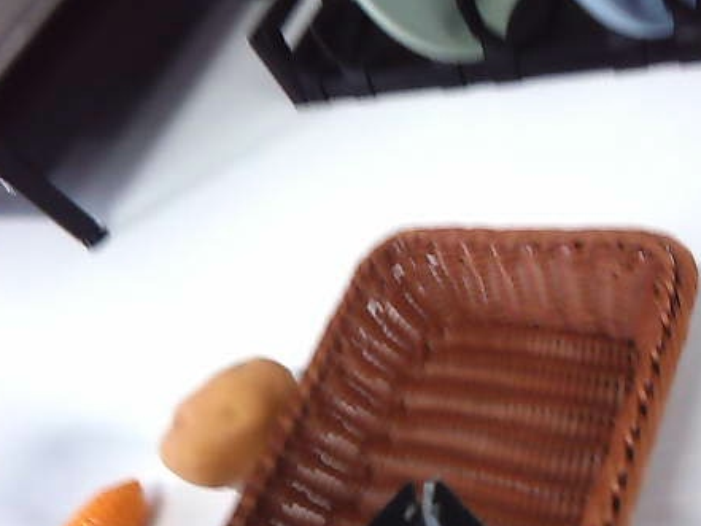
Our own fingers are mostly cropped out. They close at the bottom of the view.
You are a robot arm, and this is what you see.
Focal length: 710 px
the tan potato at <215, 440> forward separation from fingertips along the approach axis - 9.3 inches
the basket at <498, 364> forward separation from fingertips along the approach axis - 10.6 inches
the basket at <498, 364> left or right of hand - right
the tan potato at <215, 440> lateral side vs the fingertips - left
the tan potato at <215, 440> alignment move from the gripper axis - 4.5 inches to the left; 4.3 inches down
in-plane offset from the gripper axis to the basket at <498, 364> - 1.7 inches to the right; 3.1 inches down
